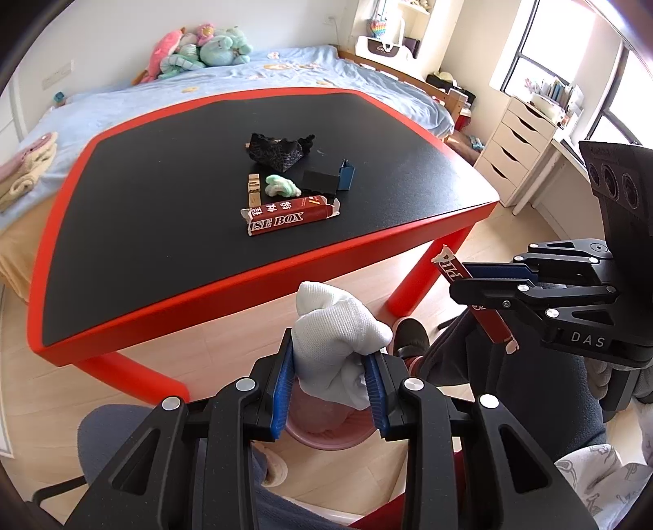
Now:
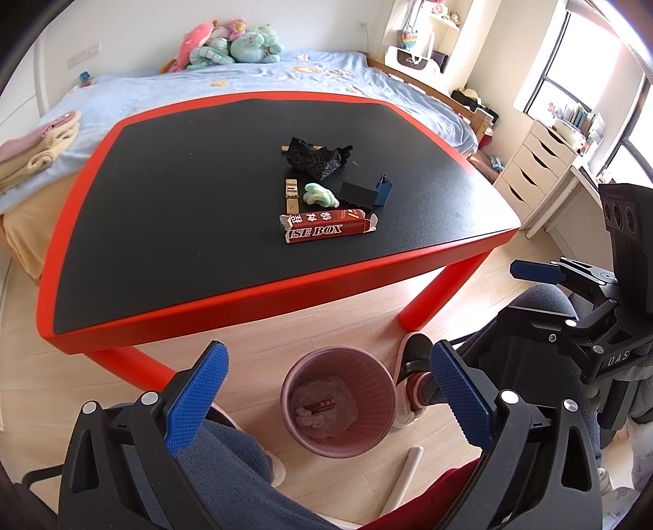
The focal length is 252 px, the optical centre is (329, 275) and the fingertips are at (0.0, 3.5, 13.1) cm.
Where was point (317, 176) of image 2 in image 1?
[279, 168]
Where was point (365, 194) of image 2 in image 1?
[327, 180]
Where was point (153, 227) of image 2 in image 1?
[125, 235]
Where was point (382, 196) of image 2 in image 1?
[345, 180]
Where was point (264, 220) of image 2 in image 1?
[229, 217]
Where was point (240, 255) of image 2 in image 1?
[205, 252]
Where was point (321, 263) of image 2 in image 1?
[284, 252]
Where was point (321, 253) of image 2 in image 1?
[283, 242]
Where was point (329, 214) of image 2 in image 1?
[289, 203]
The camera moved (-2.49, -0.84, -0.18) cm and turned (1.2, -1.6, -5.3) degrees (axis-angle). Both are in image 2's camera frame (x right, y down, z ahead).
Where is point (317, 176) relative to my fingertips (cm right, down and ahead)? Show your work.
In image 1: (279, 168)
Lens distortion: too large to triangulate
Estimated depth ≈ 27.4 cm
Right of the camera ≈ -1.4 cm
Down from the camera ≈ -11.5 cm
Offset = (right, down, depth) - fingertips = (-1.4, -11.5, 27.4) - (0.0, 3.5, 13.1) = (-1.4, -15.0, 14.3) cm
Is that point where the fingertips would close? no
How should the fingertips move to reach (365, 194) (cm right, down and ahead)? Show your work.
In image 1: (327, 180)
Lens distortion: small
With the camera's turn undone = (327, 180) rotated by (-1.2, 1.6, 5.3) degrees = (342, 186)
Disparity in x = 342 - 365 = -23 px
Pixels from centre = 342 - 329 = 13 px
Depth = (focal length * move right - pixels from centre * move ahead) / disparity = (252 * (-2.49) - 13 * (-0.18)) / (-23) = (-627.48 - (-2.34)) / (-23) = -625.14 / (-23) = 27.2 cm
Right of the camera ≈ 4.0 cm
Down from the camera ≈ -9.2 cm
Offset = (right, down, depth) - fingertips = (4.0, -9.2, 27.2) - (0.0, 3.5, 13.1) = (4.0, -12.7, 14.1) cm
Is that point where the fingertips would close? no
